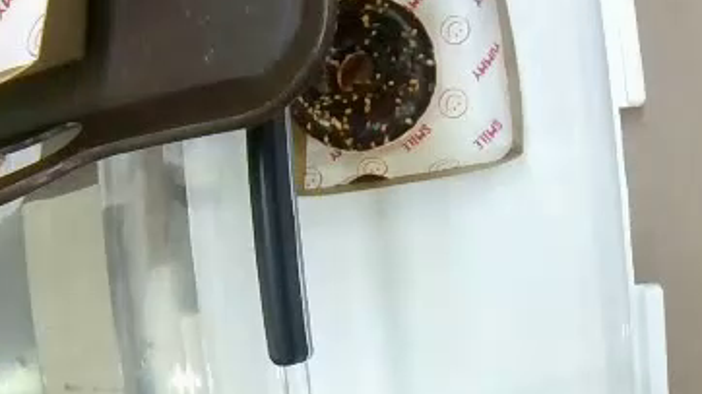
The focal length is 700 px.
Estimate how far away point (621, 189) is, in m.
0.382
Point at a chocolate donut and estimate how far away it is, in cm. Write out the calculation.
Location: (375, 90)
Opposite edges: (343, 147), (403, 8)
Size in the image = √((403 - 343)² + (147 - 8)²) = 151 px
Physical size ≈ 8.8 cm
Distance = focal length · physical size / size in the image = 700 · 8.8 / 151 = 40.8 cm
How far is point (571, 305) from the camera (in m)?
0.405
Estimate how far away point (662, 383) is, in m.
0.382
